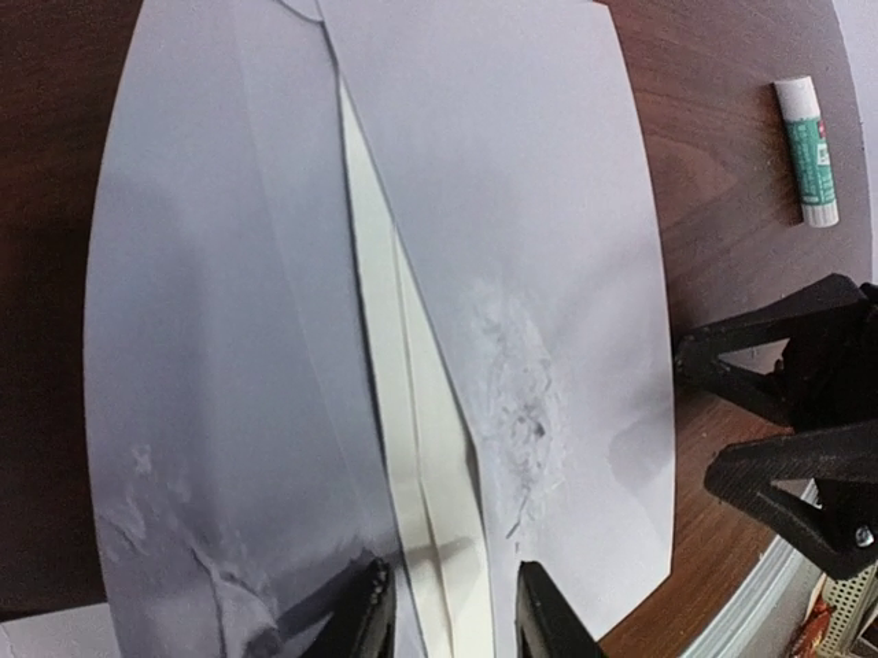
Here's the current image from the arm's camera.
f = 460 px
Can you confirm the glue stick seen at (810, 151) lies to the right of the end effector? Yes
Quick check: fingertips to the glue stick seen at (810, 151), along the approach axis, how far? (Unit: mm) 156 mm
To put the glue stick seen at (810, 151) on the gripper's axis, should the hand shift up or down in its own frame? Up
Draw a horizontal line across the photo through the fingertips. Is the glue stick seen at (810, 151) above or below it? Above
